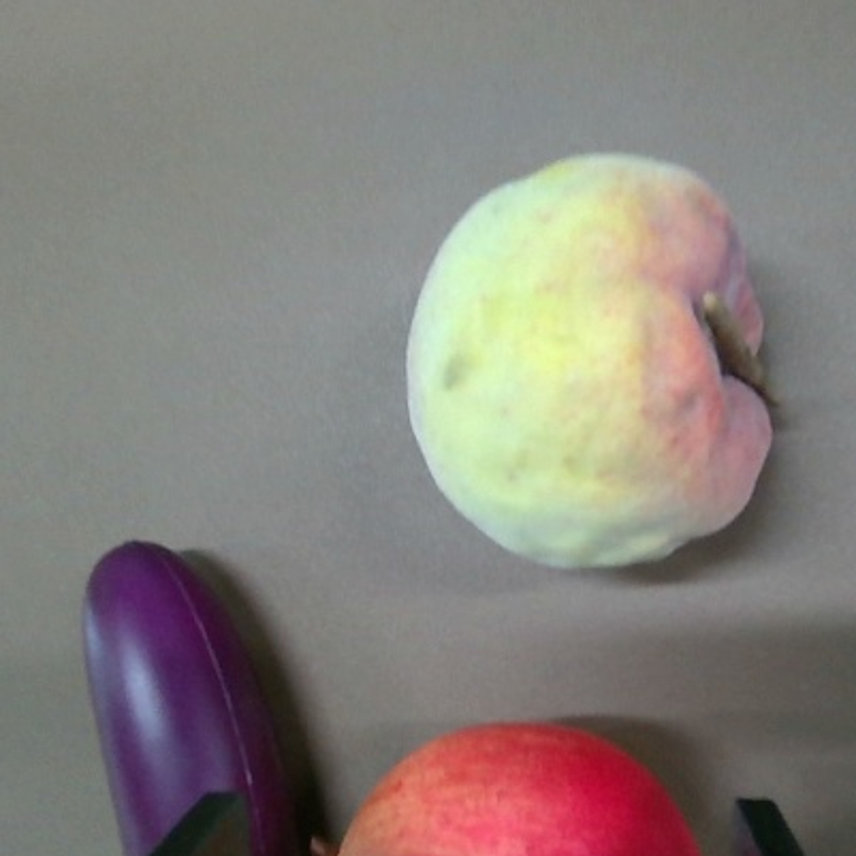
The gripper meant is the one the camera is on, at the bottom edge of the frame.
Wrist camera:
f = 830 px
the peach at (592, 400) offset from gripper (L/R) (centimetres; count left as positive): -1.7
forward distance from fingertips along the tool axis to the purple eggplant at (184, 720) (centimetres): 3.6
the purple eggplant at (184, 720) lateral displacement relative to the gripper (centimetres; count left as positive): 7.8
measured depth of the peach at (592, 400) (centimetres): 13.6
